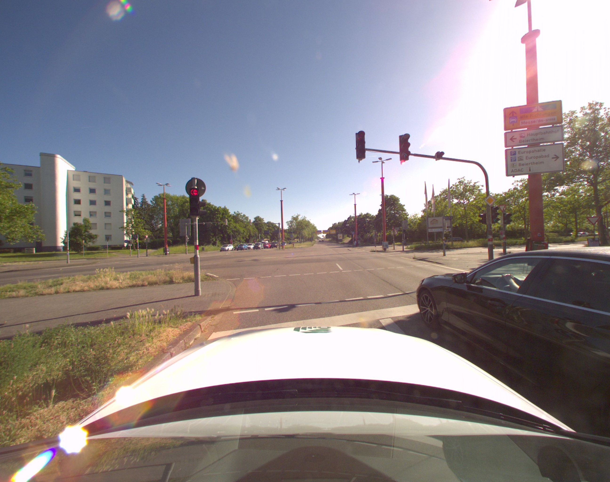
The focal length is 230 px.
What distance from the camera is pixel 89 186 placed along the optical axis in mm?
53911

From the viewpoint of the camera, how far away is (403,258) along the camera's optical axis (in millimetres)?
18117

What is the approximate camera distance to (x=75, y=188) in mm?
52945

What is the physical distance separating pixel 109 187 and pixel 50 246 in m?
16.9

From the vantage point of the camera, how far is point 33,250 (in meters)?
43.0

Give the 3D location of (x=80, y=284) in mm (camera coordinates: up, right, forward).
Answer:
(-1640, -8548, 8516)

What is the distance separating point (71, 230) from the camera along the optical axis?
4298 centimetres

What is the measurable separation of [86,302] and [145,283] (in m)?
2.50

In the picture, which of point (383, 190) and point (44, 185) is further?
point (44, 185)

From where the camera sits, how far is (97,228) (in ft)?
179

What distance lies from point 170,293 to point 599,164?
38418mm

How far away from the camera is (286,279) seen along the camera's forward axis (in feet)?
31.5

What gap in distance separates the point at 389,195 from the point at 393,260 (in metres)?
54.2

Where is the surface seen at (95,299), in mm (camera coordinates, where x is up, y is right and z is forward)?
(-1748, -6383, 6813)

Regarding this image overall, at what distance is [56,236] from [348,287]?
67952 mm

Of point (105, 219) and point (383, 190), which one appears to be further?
point (105, 219)

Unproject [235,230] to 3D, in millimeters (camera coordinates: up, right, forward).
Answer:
(3134, -24603, 75950)

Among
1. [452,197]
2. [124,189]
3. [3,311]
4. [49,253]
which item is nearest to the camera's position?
[3,311]

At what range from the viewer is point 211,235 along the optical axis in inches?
2488

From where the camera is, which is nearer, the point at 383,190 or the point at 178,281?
the point at 178,281

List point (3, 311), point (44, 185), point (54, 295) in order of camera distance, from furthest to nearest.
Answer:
point (44, 185)
point (54, 295)
point (3, 311)

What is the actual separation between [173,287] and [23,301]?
3954mm

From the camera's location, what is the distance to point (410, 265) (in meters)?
13.7
